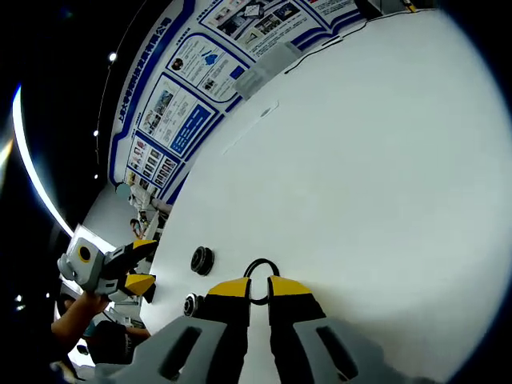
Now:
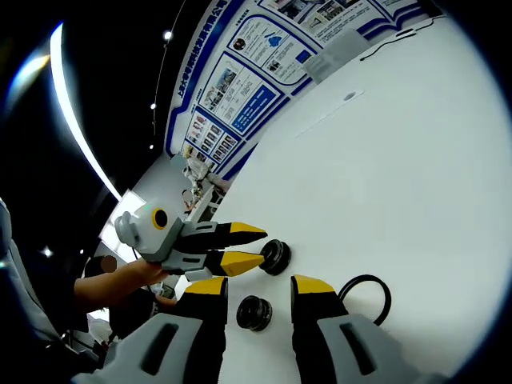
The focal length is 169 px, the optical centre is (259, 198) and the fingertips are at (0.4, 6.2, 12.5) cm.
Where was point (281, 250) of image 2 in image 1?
[204, 254]
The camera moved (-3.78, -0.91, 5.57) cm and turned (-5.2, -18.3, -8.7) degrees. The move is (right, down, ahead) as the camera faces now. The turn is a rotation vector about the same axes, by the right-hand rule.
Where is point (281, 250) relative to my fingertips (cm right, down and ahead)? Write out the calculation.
Match in image 1: (204, 254)
Lens distortion: too large to triangulate
Depth by eye ≈ 18.6 cm
Right of the camera ≈ 2.5 cm
Down from the camera ≈ 5.9 cm
From the fingertips = (right, down, depth) - fingertips = (2.5, 5.9, 18.6) - (0.4, 6.2, 12.5) = (2.1, -0.3, 6.1) cm
Between the fingers? no
